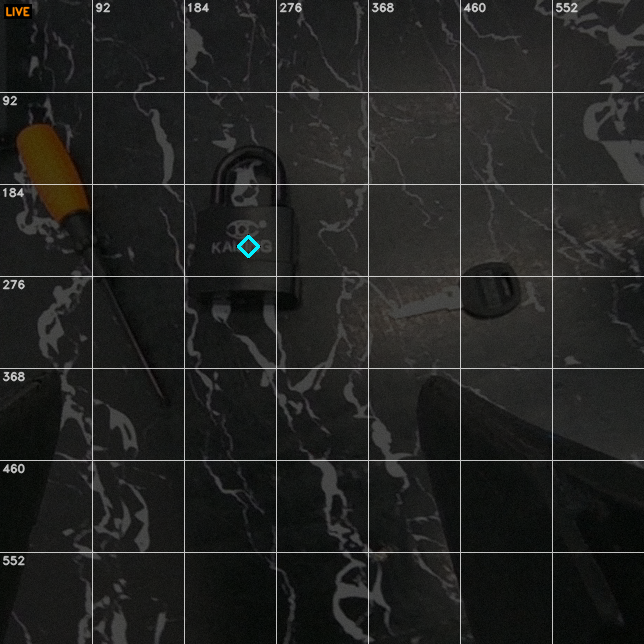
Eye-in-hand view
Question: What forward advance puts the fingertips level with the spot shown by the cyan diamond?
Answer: 14 cm more.

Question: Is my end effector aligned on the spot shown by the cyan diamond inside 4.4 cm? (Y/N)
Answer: N

